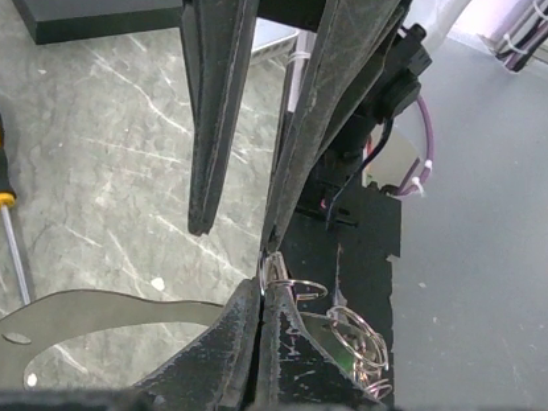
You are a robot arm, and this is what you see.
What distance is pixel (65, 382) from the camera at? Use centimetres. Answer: Pixel (65, 382) sits about 36.3 centimetres away.
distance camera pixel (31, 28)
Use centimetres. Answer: Maybe 50.5 centimetres.
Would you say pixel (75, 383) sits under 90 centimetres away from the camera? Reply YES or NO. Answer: YES.
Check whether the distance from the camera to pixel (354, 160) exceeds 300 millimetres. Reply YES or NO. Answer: YES.
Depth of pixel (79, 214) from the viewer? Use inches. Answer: The depth is 17.0 inches.
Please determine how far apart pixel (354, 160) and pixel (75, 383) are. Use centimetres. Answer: 31.4 centimetres
